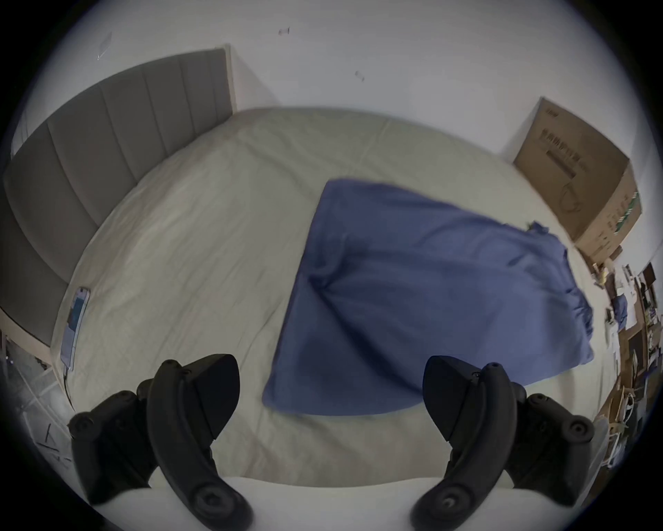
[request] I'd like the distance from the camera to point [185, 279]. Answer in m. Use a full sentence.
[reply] Point [185, 279] has a depth from the camera of 0.191 m.
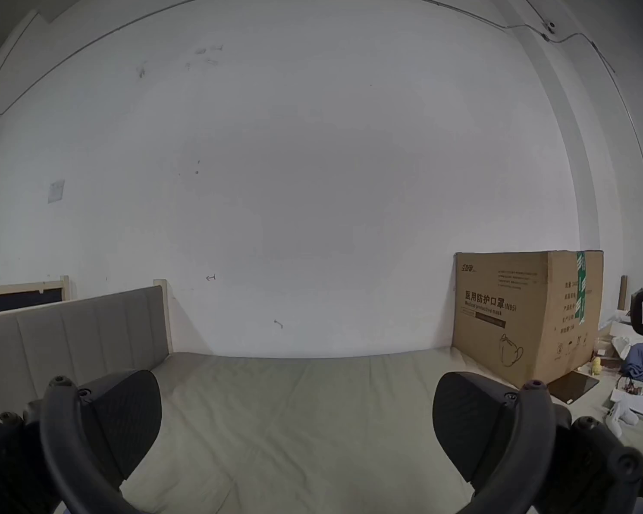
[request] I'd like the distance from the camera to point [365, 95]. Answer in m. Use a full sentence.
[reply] Point [365, 95] has a depth from the camera of 1.165 m.
